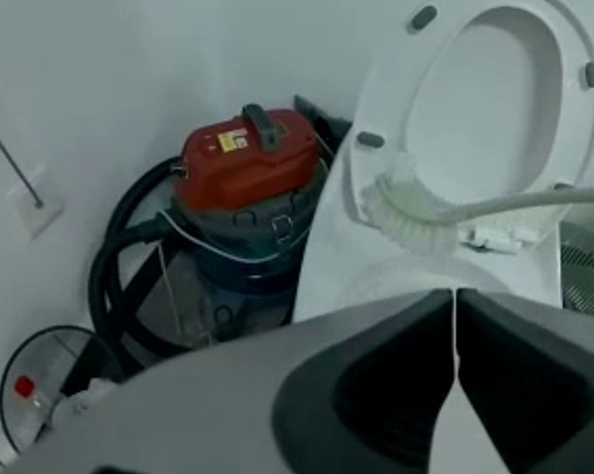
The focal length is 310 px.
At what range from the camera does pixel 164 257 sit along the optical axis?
0.929 m

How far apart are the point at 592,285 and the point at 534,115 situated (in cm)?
71.1

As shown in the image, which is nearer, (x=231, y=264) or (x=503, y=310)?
(x=503, y=310)

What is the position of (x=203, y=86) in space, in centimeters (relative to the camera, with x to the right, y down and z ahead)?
(-28.0, -38.9, 86.8)

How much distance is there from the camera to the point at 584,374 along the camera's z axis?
4.9 centimetres

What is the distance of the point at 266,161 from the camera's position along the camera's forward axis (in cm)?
61.6

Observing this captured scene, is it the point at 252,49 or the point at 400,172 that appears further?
the point at 252,49

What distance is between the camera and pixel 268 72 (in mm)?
839

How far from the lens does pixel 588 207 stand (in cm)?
72.1

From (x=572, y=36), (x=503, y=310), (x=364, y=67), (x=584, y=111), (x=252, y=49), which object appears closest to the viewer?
(x=503, y=310)

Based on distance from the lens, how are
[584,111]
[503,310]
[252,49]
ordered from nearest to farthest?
[503,310], [584,111], [252,49]

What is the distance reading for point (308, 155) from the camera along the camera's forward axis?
64.8 cm

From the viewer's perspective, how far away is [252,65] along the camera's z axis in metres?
0.848

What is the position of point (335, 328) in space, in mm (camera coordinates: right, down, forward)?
(10, 26, 93)

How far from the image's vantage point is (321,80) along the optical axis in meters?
0.791

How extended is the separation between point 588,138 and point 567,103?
73mm

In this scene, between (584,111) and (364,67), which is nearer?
(584,111)

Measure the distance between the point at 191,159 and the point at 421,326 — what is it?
0.617 meters

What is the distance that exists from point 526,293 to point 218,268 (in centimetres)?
62.6

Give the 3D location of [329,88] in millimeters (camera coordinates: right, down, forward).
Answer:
(64, -387, 798)

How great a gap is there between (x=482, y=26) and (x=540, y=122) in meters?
0.175

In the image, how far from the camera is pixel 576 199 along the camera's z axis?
164mm
